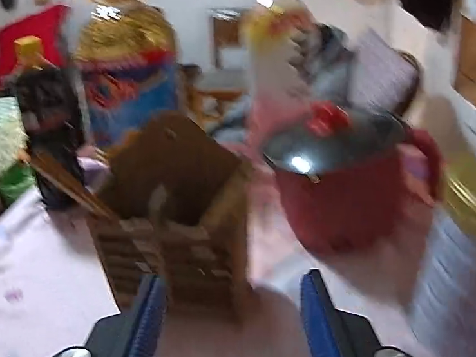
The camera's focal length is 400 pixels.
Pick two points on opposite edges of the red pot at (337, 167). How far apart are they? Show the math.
True span ≈ 17.6 cm
Opposite edges: (286, 216), (410, 128)
Apparent span = √((410 - 286)² + (216 - 128)²) = 152 px
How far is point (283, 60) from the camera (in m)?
0.515
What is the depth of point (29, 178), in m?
1.801
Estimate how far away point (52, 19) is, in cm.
246.3
